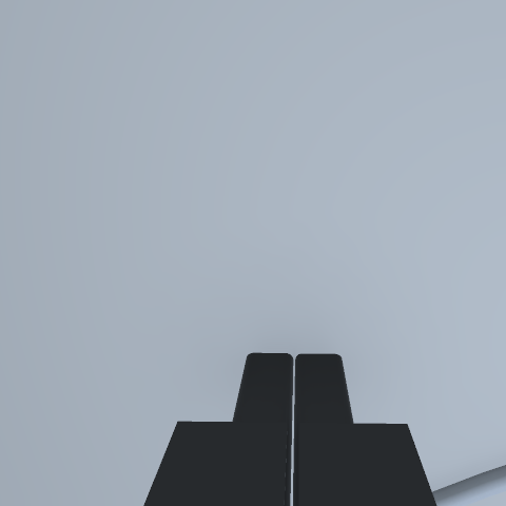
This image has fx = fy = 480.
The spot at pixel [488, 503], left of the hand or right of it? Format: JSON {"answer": "right"}
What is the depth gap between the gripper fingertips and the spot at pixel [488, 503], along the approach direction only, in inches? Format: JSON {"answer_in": 0.2}
